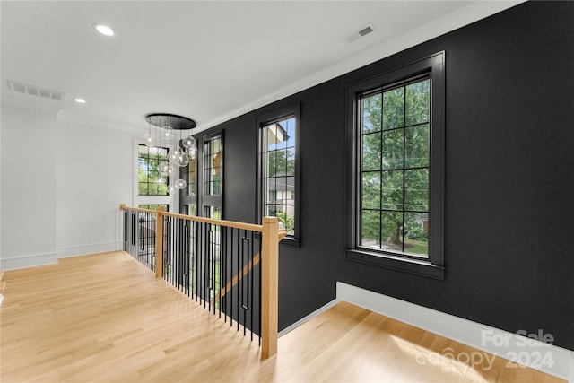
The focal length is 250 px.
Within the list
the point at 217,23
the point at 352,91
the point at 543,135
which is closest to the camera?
the point at 543,135

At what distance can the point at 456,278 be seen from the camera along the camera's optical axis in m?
2.08

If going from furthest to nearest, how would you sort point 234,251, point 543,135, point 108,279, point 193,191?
point 193,191 > point 234,251 > point 108,279 > point 543,135

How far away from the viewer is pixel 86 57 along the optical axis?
271 cm

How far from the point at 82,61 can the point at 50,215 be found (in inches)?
114

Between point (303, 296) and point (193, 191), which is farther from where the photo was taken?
point (193, 191)

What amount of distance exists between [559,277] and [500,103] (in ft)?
4.21

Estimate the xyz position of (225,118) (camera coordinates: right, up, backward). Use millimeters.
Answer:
(-1186, 1402, -4824)

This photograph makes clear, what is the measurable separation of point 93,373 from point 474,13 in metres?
3.88

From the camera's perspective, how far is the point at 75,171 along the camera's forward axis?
4809mm

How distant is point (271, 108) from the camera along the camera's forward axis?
384 cm

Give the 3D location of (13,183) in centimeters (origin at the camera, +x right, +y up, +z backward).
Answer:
(-426, 13, -390)

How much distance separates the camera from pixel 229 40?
8.01 feet

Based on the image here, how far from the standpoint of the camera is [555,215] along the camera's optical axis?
1.68m

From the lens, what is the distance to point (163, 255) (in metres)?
3.57

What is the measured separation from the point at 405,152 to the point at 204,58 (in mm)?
2370

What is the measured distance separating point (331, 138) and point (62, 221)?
516 centimetres

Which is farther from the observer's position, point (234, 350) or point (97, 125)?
point (97, 125)

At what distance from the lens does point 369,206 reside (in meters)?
2.71

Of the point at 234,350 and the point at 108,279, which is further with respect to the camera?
the point at 108,279

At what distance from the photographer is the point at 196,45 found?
2.50 meters

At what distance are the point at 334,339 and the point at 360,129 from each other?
82.2 inches

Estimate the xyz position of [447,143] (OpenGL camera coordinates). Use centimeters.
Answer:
(138, 41, -214)
